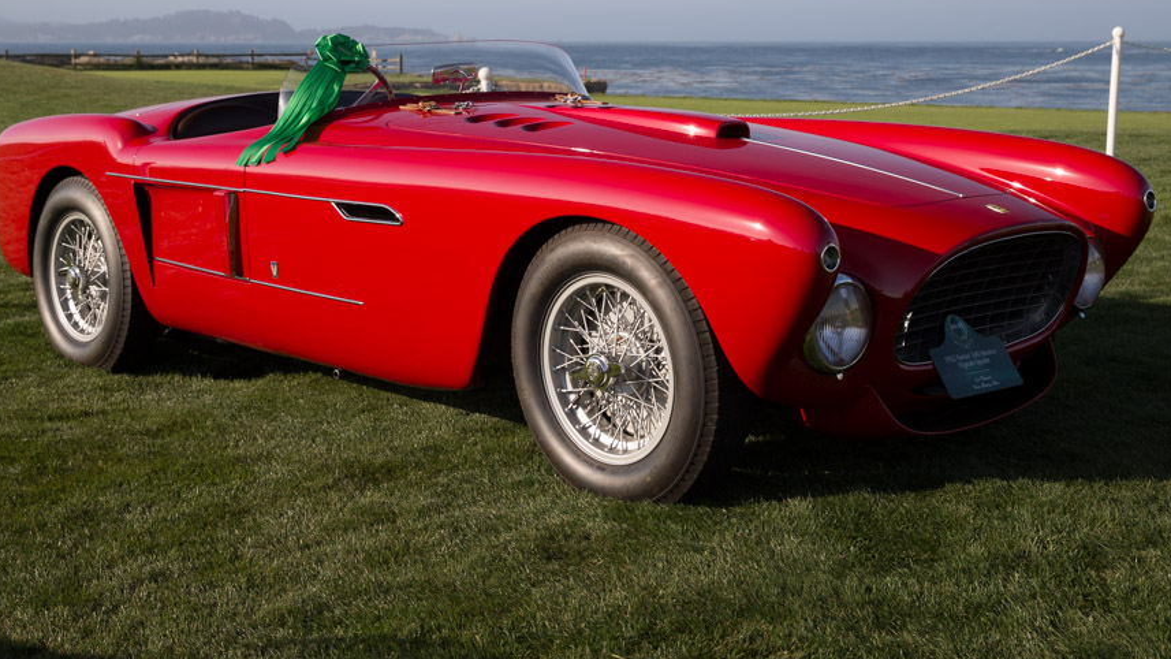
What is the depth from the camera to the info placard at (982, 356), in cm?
316.0
